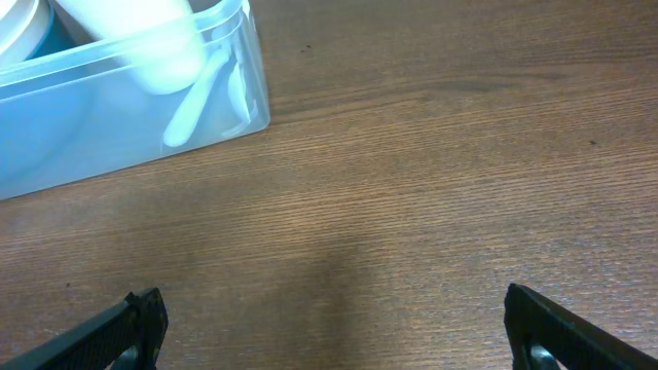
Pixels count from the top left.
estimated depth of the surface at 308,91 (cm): 26
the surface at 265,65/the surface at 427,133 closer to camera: surface at 427,133
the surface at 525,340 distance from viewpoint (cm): 8
